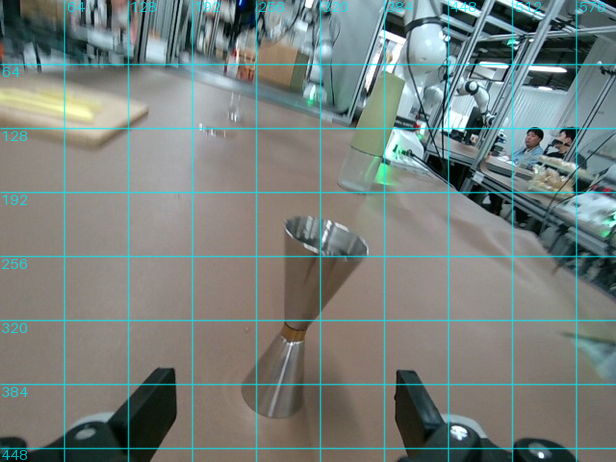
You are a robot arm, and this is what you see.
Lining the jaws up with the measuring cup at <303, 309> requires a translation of 6 mm right and 14 mm up.
